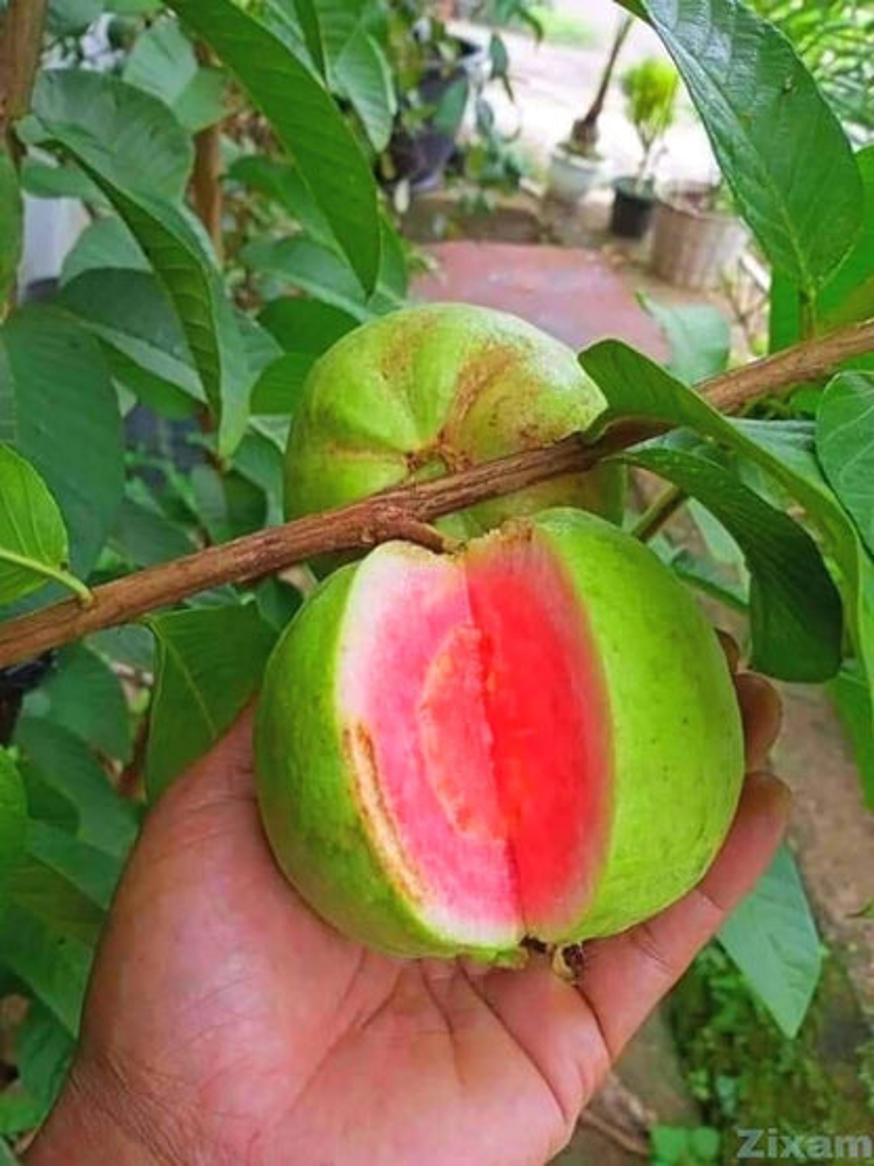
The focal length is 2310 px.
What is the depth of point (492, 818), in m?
0.452
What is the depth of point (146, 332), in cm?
58.9
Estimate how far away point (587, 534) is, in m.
0.435
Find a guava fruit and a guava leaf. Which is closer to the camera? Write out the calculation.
Guava fruit: at (496, 740), depth ≈ 45.4 cm
Guava leaf: at (160, 246), depth ≈ 50.3 cm
Compare the depths: 45.4 < 50.3
Closer: guava fruit
